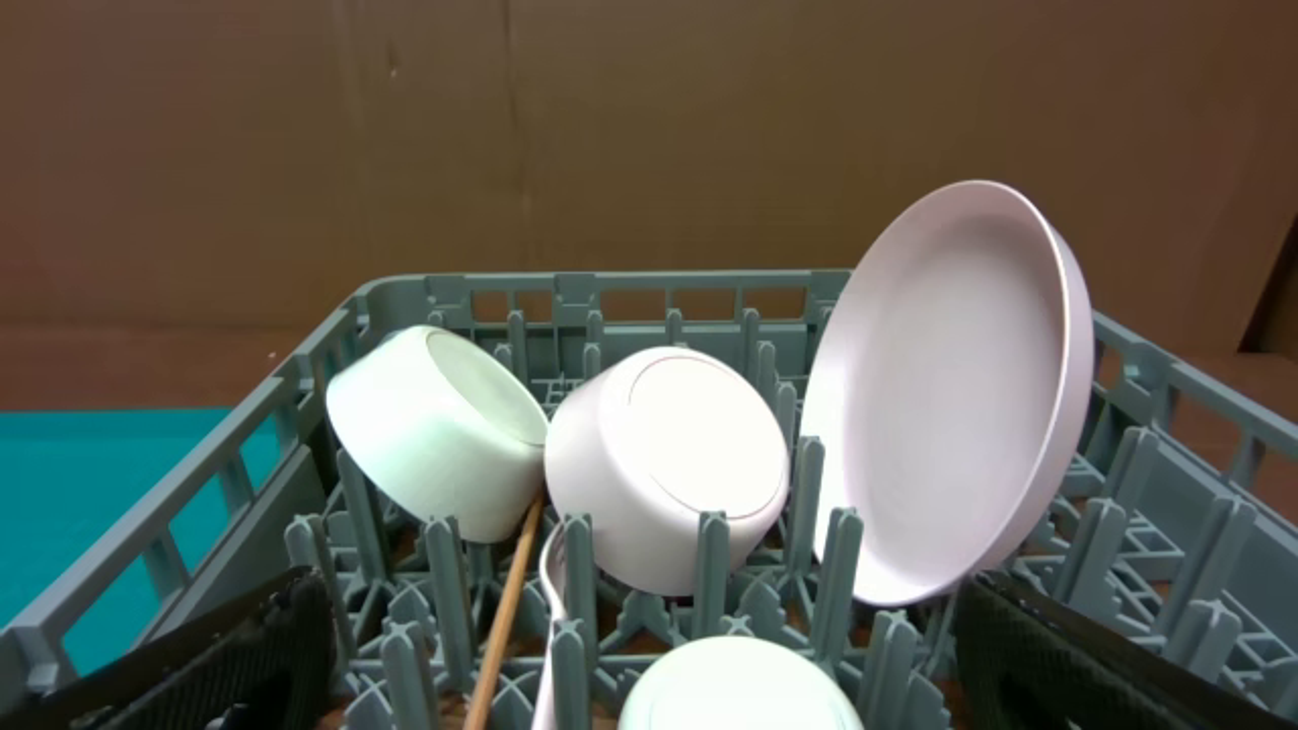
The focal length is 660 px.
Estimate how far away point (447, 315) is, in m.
0.486
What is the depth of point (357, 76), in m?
0.548
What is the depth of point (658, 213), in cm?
58.4
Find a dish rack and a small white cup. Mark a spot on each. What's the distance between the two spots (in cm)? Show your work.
Dish rack: pixel (1161, 548), depth ≈ 34.2 cm
Small white cup: pixel (435, 414), depth ≈ 28.5 cm
Gap across the image ≈ 37.0 cm
Depth gap = 34.2 - 28.5 = 5.7 cm
Straight-line distance = sqrt(gap across the image^2 + depth gap^2) = sqrt(37.0^2 + 5.7^2) = 37.4 cm
